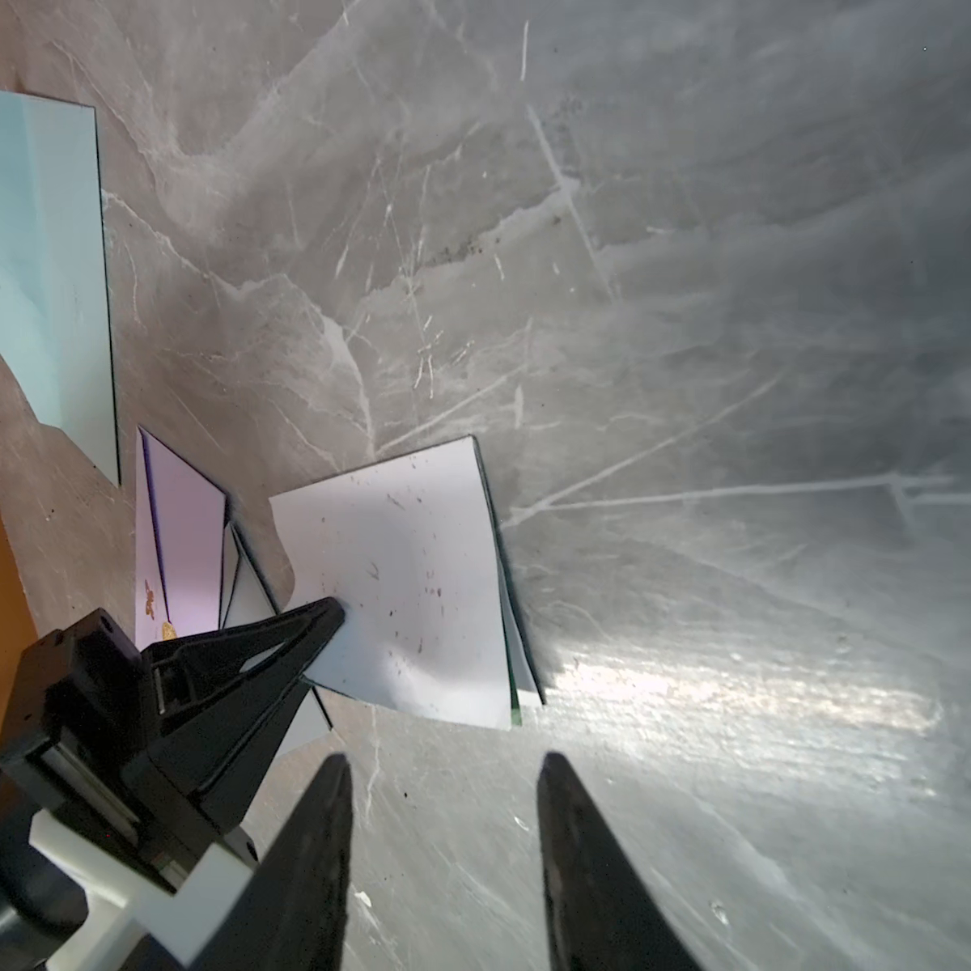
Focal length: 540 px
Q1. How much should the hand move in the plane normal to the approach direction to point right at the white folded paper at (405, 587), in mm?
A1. It's 17 millimeters to the left and 42 millimeters down in the gripper's frame.

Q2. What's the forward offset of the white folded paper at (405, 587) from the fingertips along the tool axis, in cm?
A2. Approx. 10.6 centimeters.

